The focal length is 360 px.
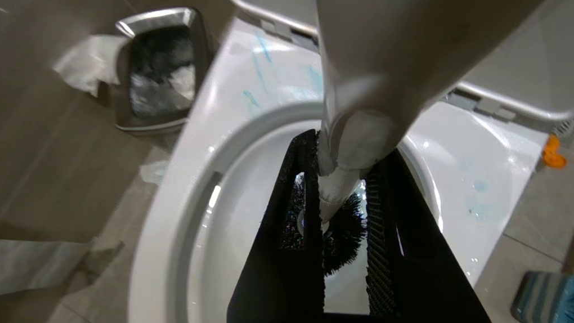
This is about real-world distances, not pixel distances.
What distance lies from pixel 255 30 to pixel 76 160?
49.8 cm

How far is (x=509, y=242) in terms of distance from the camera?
0.736m

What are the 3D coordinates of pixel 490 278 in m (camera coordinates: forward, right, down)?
(0.728, 0.422, 0.241)

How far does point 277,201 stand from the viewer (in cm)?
9.6

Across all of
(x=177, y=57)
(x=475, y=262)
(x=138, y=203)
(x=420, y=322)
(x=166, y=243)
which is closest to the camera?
(x=420, y=322)

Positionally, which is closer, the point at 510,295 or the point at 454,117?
the point at 454,117

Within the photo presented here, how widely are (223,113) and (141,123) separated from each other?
231mm

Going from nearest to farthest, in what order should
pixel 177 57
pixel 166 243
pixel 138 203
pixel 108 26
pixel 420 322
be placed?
pixel 420 322
pixel 166 243
pixel 108 26
pixel 177 57
pixel 138 203

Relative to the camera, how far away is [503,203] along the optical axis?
38.1cm

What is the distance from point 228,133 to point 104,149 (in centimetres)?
47.1

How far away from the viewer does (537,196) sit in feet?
2.454

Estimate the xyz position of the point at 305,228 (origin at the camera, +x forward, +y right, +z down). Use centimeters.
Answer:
(8.9, 0.4, 1.6)

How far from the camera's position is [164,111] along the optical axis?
25.87 inches

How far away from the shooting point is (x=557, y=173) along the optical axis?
755 millimetres

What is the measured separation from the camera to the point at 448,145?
40.4 cm

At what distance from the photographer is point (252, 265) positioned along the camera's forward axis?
8.1 centimetres

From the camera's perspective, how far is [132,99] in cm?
64.5

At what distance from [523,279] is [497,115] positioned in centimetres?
49.3

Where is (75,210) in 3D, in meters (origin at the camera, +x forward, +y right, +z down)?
(0.808, -0.458, 0.105)

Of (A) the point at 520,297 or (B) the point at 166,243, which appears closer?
(B) the point at 166,243

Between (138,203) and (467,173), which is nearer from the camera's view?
(467,173)

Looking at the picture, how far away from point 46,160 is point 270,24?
1.692ft

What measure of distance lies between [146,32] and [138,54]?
0.152ft
